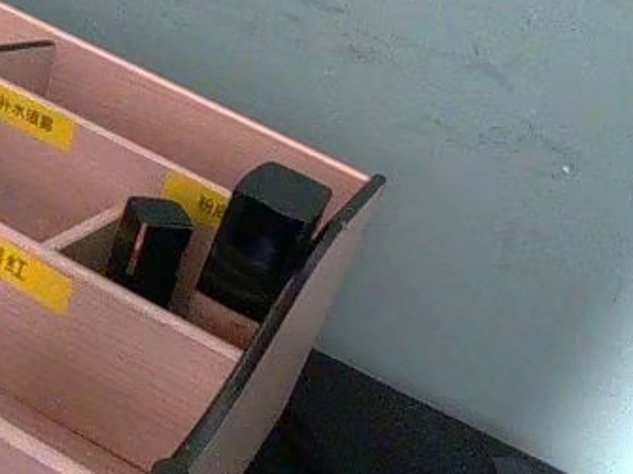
Prompt: Estimate how far from the lens pixel <2, 280> is.
Options: 6 centimeters | 12 centimeters | 49 centimeters | 24 centimeters
Response: 24 centimeters

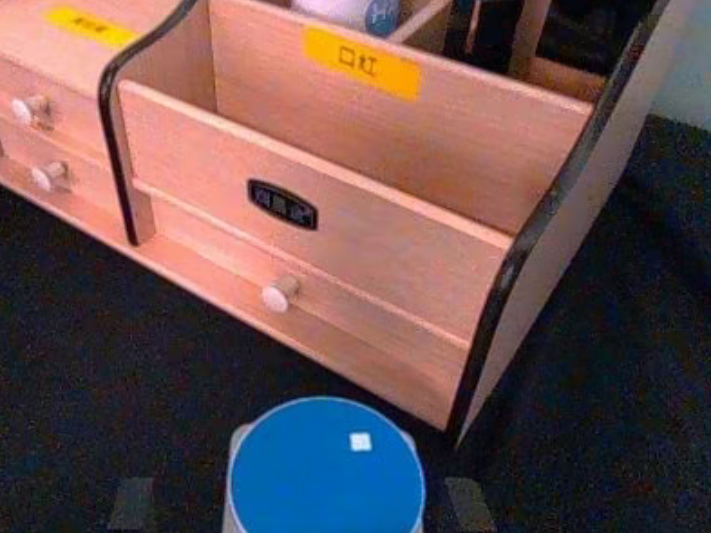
Prompt: Estimate how far from the lens pixel <31, 304> is.
Options: 30 centimeters | 7 centimeters | 3 centimeters | 14 centimeters
Response: 30 centimeters

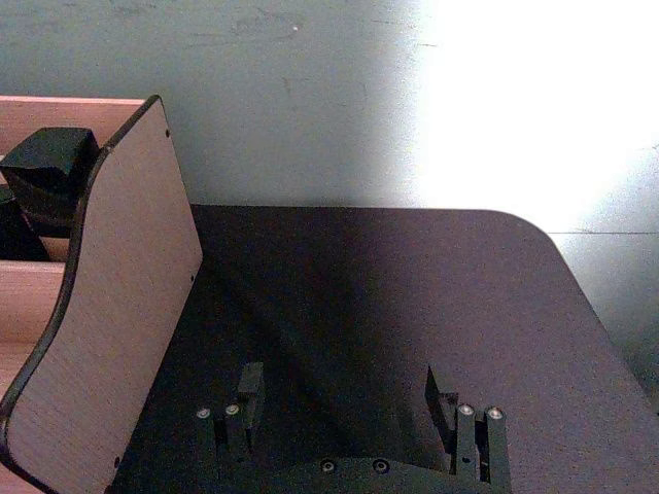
Prompt: Estimate how far from the lens pixel <165, 454> is.
Options: 8 centimeters | 13 centimeters | 22 centimeters
Response: 22 centimeters

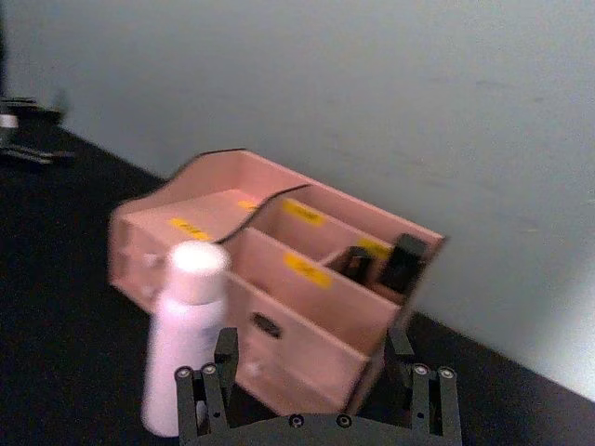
Prompt: Estimate how far from the lens pixel <512, 332> is.
Options: 45 centimeters | 125 centimeters | 75 centimeters
Response: 45 centimeters

